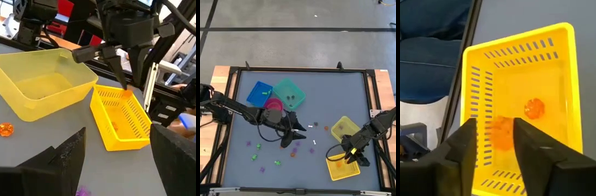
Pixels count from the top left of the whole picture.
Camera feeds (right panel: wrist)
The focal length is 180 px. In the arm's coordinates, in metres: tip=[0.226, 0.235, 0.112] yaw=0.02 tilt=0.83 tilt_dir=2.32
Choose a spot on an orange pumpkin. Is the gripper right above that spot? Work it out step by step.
Orange pumpkin: at (503, 132)
Spot straight below the gripper: (547, 131)
Gap right in the picture: about -0.050 m
Gap up in the picture: about 0.000 m
Picture right, in the arm's axes = (cos(yaw), sin(yaw)) = (cos(0.02), sin(0.02)) = (1.000, 0.020)
Picture up, in the arm's axes = (-sin(yaw), cos(yaw)) = (-0.020, 1.000)
Move = gap right * picture right + gap up * picture up = -0.050 * (1.000, 0.020) + 0.000 * (-0.020, 1.000) = (-0.050, -0.001) m
New position = tip + move = (0.226, 0.235) + (-0.050, -0.001) = (0.176, 0.234) m
Distance to move = sqrt((-0.050)^2 + (-0.001)^2) = 0.050 m
Lined up (within 0.02 m)? 0.050 >= 0.02, so no
